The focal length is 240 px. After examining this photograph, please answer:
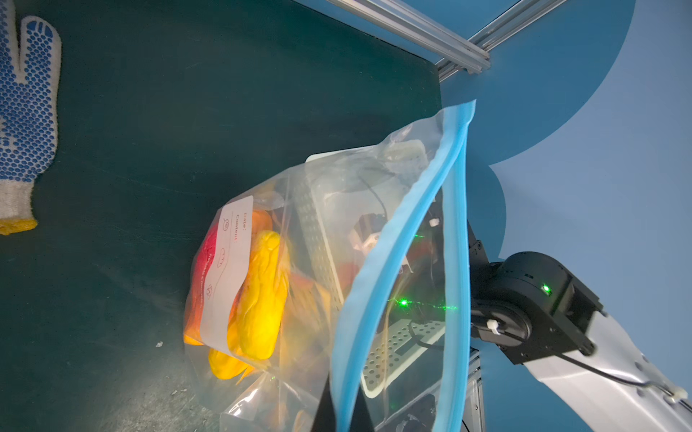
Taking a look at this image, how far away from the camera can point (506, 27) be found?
0.469 metres

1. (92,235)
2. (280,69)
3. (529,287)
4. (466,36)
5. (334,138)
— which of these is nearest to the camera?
(529,287)

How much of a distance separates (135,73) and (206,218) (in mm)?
167

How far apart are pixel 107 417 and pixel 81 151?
26.4cm

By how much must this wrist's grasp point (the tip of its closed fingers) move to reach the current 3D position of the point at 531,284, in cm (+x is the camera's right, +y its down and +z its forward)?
(16.6, -0.9, 11.6)

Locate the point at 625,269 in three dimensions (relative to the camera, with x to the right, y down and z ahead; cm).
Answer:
(48.9, 5.5, 41.5)

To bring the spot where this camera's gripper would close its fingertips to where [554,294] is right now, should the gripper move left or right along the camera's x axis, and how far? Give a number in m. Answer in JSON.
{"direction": "right", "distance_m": 0.184}

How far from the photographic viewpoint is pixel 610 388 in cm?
18.5

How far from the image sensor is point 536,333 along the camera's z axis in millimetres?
205

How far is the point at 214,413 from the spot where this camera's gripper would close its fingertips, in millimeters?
320

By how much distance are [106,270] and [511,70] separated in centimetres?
72.8

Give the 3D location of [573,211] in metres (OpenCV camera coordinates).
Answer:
(0.436, -0.040, 0.454)

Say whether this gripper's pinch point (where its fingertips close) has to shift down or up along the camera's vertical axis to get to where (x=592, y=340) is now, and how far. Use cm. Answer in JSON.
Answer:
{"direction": "down", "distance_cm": 3.1}

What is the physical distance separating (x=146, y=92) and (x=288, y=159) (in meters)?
0.176

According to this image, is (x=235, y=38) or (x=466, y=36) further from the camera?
(x=466, y=36)

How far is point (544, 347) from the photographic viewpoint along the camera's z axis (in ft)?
0.663

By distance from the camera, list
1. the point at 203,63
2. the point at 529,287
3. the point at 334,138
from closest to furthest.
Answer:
the point at 529,287 → the point at 203,63 → the point at 334,138

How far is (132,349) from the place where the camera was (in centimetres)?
27.0

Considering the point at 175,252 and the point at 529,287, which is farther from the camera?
the point at 175,252

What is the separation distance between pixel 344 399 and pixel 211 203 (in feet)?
1.009

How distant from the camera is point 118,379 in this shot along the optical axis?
0.263 meters

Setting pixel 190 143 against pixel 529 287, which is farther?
pixel 190 143

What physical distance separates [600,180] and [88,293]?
2.454 feet

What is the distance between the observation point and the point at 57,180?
24.0 cm

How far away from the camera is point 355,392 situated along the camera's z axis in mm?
71

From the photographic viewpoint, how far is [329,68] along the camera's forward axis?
16.34 inches

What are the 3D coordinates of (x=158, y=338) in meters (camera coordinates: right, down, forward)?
(-0.214, 0.114, 0.283)
